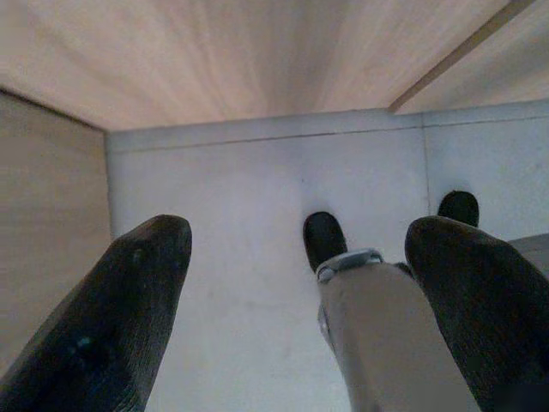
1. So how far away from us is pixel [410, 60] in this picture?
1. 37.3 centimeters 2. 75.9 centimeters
1
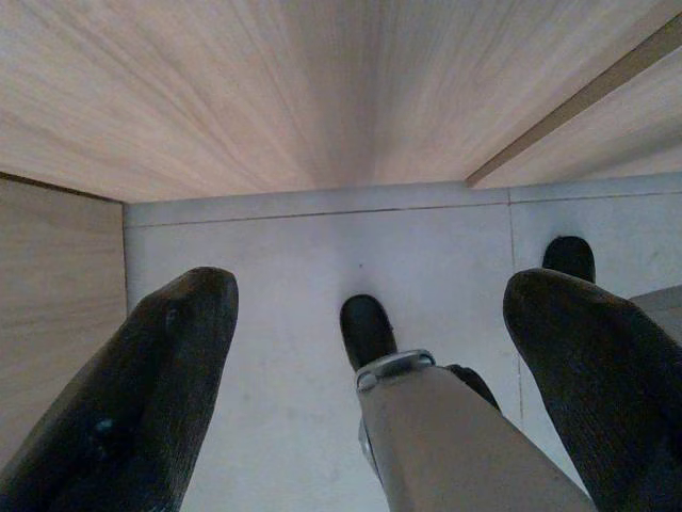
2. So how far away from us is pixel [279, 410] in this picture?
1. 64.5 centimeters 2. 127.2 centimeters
1
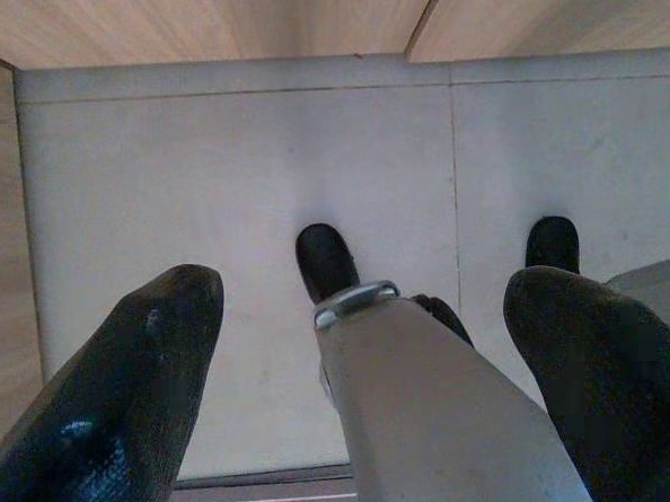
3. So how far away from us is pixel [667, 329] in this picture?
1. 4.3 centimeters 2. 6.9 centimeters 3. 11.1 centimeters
2
